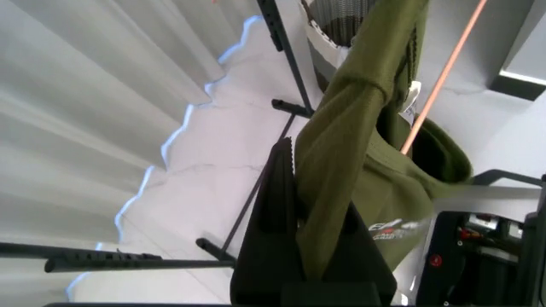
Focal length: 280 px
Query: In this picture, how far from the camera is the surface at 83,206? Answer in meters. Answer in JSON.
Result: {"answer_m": 1.181}
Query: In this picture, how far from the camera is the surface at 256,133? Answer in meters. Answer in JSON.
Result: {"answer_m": 1.296}
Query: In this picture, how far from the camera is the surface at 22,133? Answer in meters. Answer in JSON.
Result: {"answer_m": 0.891}
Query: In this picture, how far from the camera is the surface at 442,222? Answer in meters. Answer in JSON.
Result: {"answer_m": 0.734}
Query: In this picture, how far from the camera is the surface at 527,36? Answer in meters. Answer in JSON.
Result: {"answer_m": 0.841}
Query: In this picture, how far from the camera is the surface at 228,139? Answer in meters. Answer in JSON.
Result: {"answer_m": 1.334}
